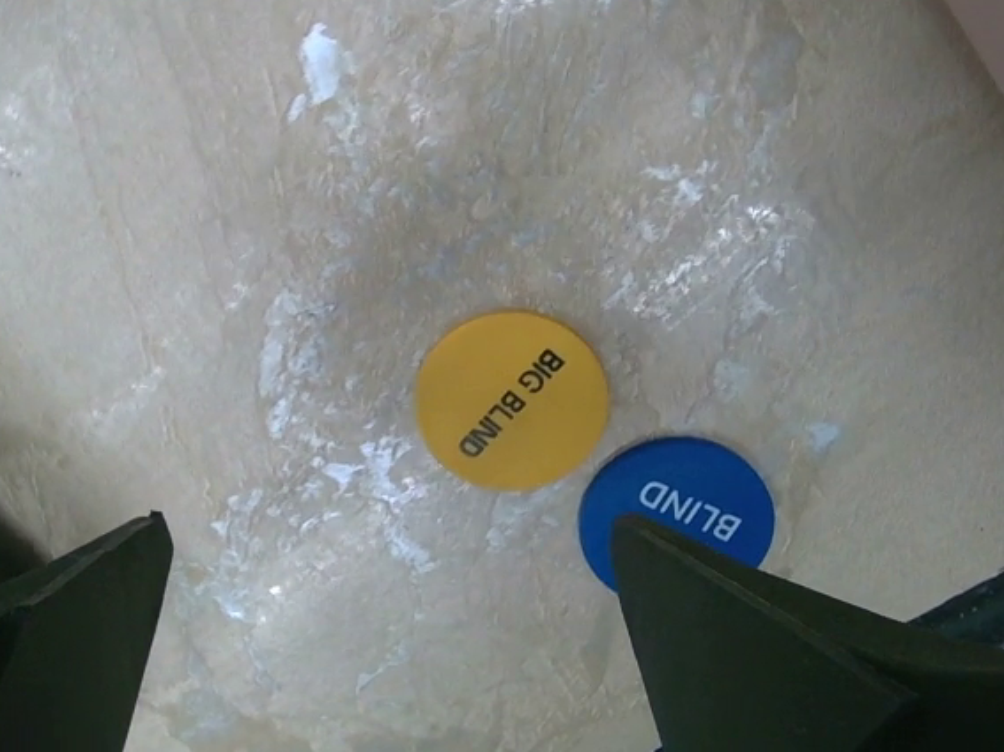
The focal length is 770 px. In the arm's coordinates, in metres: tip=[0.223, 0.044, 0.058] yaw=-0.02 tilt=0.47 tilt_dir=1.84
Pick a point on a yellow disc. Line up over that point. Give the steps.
Yellow disc: pixel (510, 393)
Going straight down, the gripper lands at: (418, 423)
Gap right in the image ~ 0.023 m
Gap up in the image ~ 0.008 m
Image right, in the arm's axes = (cos(yaw), sin(yaw)) = (cos(-0.02), sin(-0.02)) = (1.000, -0.020)
Image up, in the arm's axes = (-sin(yaw), cos(yaw)) = (0.020, 1.000)
Move = gap right * image right + gap up * image up = 0.023 * (1.000, -0.020) + 0.008 * (0.020, 1.000) = (0.023, 0.008) m
Target = tip + move = (0.223, 0.044) + (0.023, 0.008) = (0.246, 0.052) m
Distance to move = sqrt(0.023**2 + 0.008**2) = 0.024 m
Lined up already (within 0.02 m)? 0.024 >= 0.02, so no
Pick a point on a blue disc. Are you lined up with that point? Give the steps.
Blue disc: pixel (682, 482)
Going straight down, the gripper lands at: (418, 423)
Gap right in the image ~ 0.066 m
Gap up in the image ~ -0.014 m
Image right, in the arm's axes = (cos(yaw), sin(yaw)) = (cos(-0.02), sin(-0.02)) = (1.000, -0.020)
Image up, in the arm's axes = (-sin(yaw), cos(yaw)) = (0.020, 1.000)
Move = gap right * image right + gap up * image up = 0.066 * (1.000, -0.020) + (-0.014) * (0.020, 1.000) = (0.066, -0.015) m
Target = tip + move = (0.223, 0.044) + (0.066, -0.015) = (0.289, 0.029) m
Distance to move = sqrt(0.066**2 + (-0.015)**2) = 0.068 m
Lined up (within 0.02 m)? 0.068 >= 0.02, so no
